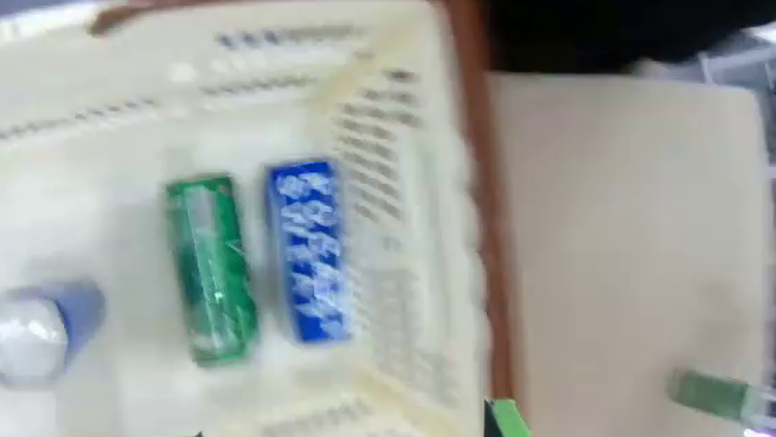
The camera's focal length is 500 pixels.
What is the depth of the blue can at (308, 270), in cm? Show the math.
Actual size ~ 12.6 cm
Opposite edges: (299, 161), (315, 343)
Size in pixels = sqrt((315 - 299)**2 + (343 - 161)**2) = 183 px
Distance from the camera = focal length * actual size / size in pixels = 500 * 12.6 / 183 = 34.4 cm
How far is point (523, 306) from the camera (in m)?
0.47
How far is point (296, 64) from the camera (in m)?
0.28
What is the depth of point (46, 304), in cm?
22.0
